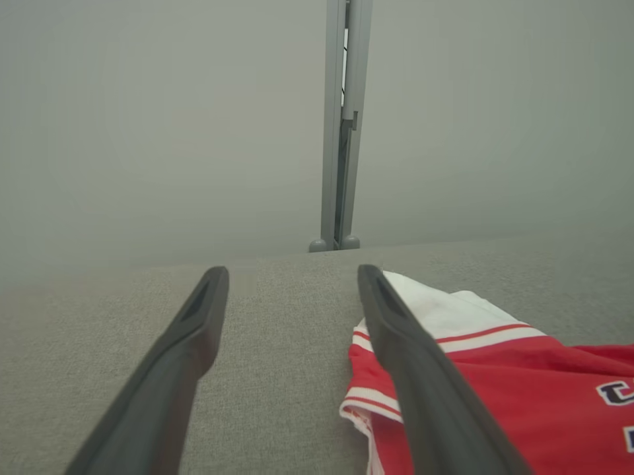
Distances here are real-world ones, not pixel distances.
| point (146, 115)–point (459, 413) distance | 644 millimetres |
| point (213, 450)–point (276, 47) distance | 573 millimetres |
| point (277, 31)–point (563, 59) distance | 535 millimetres |
